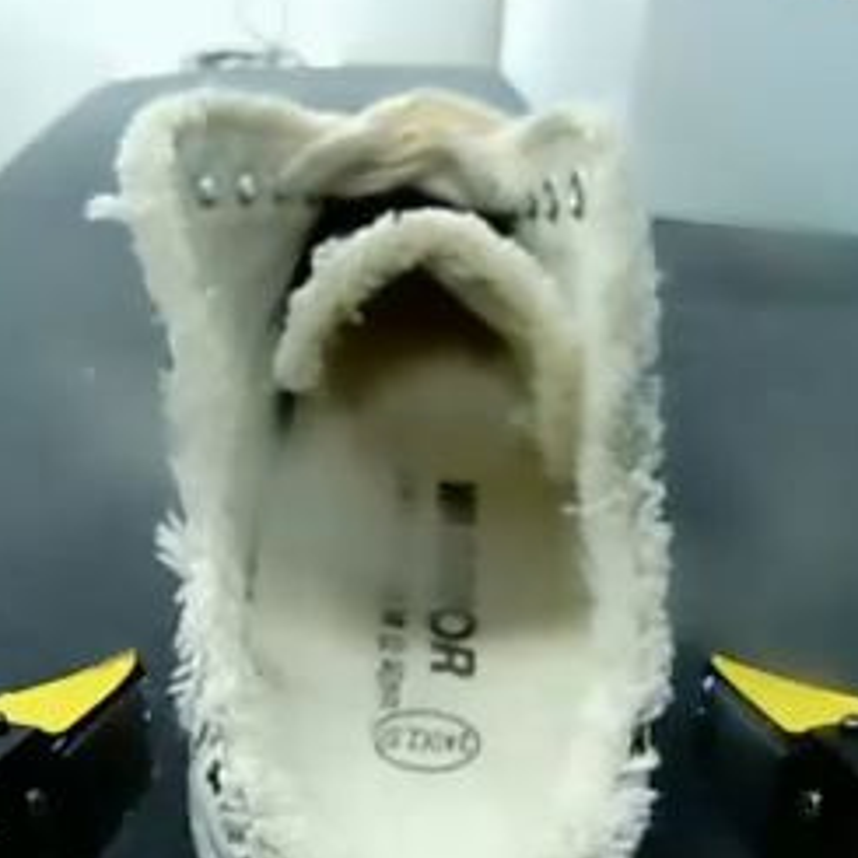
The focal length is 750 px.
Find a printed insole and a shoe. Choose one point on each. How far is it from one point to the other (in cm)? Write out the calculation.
Printed insole: at (418, 597), depth ≈ 13.4 cm
Shoe: at (334, 432), depth ≈ 15.9 cm
Offset across the image ≈ 3.5 cm
Depth offset = 15.9 - 13.4 = 2.5 cm
Distance = √(offset across the image² + depth offset²) = √(3.5² + 2.5²) = 4.3 cm
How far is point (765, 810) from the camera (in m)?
0.074
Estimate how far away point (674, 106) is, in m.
0.332
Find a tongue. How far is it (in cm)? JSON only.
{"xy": [365, 281], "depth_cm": 12.7}
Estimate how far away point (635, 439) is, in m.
0.110
